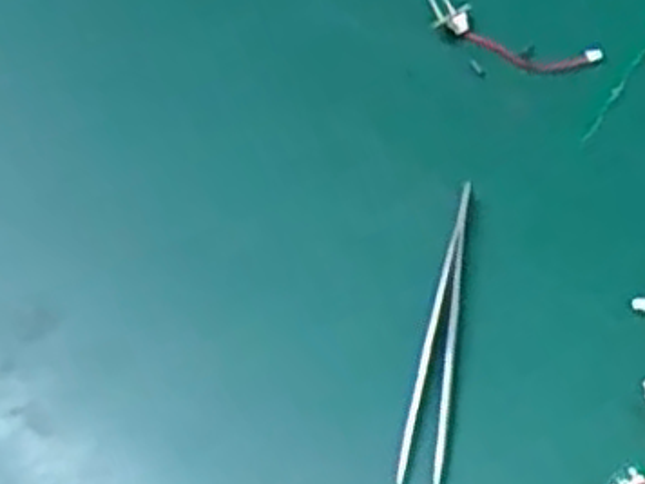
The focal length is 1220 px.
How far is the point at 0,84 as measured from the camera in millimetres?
486

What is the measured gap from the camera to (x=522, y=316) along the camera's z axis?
0.338 m

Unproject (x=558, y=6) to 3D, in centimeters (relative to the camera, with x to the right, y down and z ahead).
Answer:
(8.4, -8.4, 43.2)

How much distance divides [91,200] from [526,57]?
0.154 metres

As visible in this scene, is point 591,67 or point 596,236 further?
point 591,67

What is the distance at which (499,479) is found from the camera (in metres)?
0.307

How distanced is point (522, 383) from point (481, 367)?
13 mm

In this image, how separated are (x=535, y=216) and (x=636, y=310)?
46mm

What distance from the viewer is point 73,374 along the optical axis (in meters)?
0.365

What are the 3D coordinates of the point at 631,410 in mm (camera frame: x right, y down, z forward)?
(80, 44, 306)

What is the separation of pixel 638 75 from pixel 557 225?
7.3 centimetres

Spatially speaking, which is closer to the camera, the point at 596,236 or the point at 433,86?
the point at 596,236

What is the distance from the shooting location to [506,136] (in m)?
0.388

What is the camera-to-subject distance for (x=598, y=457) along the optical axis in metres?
0.300

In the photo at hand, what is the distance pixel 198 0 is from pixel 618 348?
23.6cm

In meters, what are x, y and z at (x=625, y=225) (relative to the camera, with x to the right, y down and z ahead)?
(0.090, -0.005, 0.355)

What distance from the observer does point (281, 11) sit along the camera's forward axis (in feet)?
1.504

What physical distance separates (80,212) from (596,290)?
17.6cm

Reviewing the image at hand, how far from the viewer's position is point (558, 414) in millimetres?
315

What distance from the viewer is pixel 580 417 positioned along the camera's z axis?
312mm
